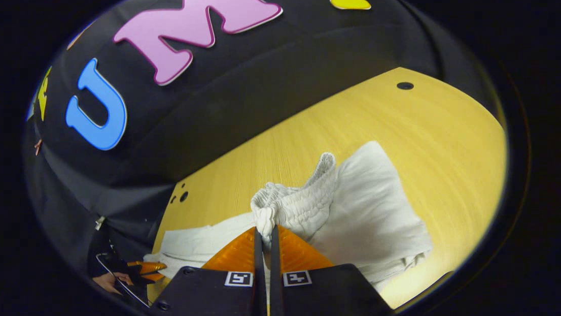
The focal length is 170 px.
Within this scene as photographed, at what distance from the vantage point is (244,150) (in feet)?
1.559

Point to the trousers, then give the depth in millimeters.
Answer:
[375, 214], 142 millimeters

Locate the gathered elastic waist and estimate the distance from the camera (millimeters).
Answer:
(293, 201), 157 millimeters

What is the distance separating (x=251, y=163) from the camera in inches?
16.00

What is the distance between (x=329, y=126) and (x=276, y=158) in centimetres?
14.8

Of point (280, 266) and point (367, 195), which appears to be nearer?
point (280, 266)

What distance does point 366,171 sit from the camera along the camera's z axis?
0.591 feet

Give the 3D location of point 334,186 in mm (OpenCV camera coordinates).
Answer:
(65, 38, 185)

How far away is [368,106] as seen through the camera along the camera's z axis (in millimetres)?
329

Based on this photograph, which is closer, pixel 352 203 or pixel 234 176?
pixel 352 203

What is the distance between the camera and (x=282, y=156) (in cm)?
36.3

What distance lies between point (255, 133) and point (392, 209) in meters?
0.424

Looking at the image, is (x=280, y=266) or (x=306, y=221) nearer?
(x=280, y=266)

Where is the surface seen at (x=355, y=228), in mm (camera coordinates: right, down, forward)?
(80, 83, 144)

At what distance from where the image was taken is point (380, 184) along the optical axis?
6.36 inches

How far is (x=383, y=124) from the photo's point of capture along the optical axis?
0.269 m

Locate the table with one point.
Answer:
(421,133)

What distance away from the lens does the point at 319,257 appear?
7.9 centimetres

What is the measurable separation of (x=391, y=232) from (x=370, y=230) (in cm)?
2.5

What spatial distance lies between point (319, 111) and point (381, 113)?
0.173 metres
